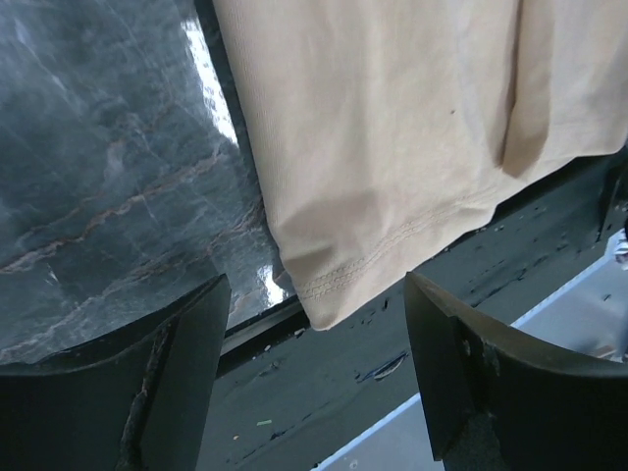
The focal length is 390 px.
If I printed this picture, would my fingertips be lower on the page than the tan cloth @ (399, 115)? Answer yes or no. Yes
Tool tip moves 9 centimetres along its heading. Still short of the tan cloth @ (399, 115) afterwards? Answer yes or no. No
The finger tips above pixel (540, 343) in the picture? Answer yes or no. Yes
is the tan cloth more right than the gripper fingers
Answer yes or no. Yes
